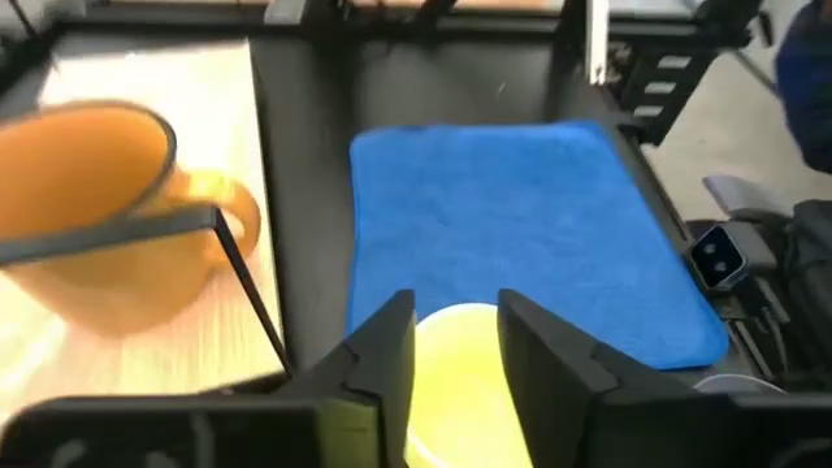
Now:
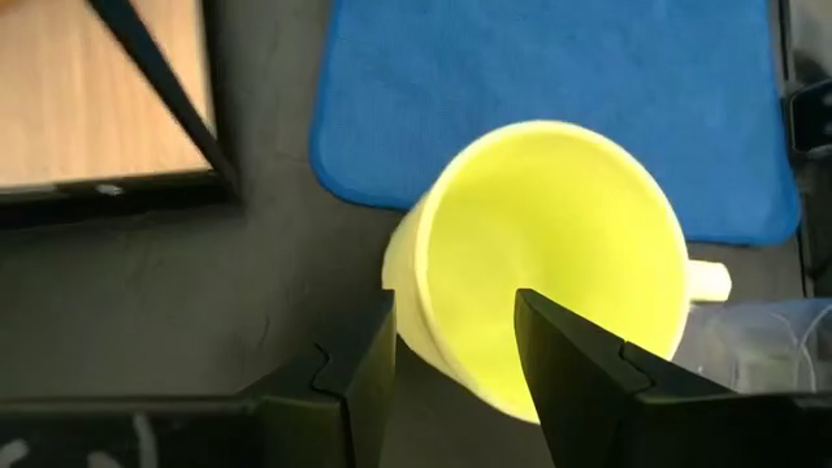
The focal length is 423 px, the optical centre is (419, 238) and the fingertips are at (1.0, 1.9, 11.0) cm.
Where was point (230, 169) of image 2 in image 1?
[292, 367]
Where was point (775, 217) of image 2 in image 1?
[709, 341]
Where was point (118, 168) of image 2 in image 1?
[232, 377]
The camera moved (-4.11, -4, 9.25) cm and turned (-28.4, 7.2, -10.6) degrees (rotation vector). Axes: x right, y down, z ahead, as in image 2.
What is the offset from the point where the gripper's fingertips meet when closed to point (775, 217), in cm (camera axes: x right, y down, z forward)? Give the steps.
Same point in image 1: (709, 341)
Lens distortion: small
Without the rotation = (709, 341) rotated by (28.4, -7.2, 10.6) degrees = (629, 171)
Shift in x = 629 - 775 = -146 px
Pixels from centre = 629 - 419 = 210 px
Depth = (focal length * move right - pixels from centre * move ahead) / shift = (423 * (-4.11) - 210 * 9.25) / (-146) = (-1738.53 - 1942.5) / (-146) = -3681.03 / (-146) = 25.2 cm
Right of the camera ≈ 21.6 cm
Down from the camera ≈ -1.2 cm
From the fingertips = (right, down, depth) - fingertips = (21.6, -1.2, 25.2) - (1.0, 1.9, 11.0) = (20.6, -3.1, 14.2) cm
Would closing now pinch that exact spot? no
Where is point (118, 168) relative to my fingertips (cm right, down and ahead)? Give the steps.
Same point in image 1: (232, 377)
Lens distortion: small
Without the rotation = (232, 377) rotated by (28.4, -7.2, 10.6) degrees = (164, 121)
Shift in y = 121 - 168 = -47 px
Pixels from centre = 121 - 238 = -117 px
Depth = (focal length * move down - pixels from centre * move ahead) / shift = (423 * (-4) - (-117) * 9.25) / (-47) = (-1692 - (-1082.25)) / (-47) = -609.75 / (-47) = 13.0 cm
Right of the camera ≈ -9.4 cm
Down from the camera ≈ -2.2 cm
From the fingertips = (right, down, depth) - fingertips = (-9.4, -2.2, 13.0) - (1.0, 1.9, 11.0) = (-10.4, -4.1, 2.0) cm
Would closing now pinch that exact spot? no
